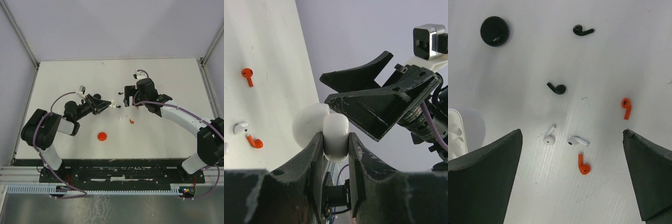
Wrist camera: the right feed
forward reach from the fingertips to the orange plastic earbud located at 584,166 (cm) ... 3
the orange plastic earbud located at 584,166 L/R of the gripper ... right
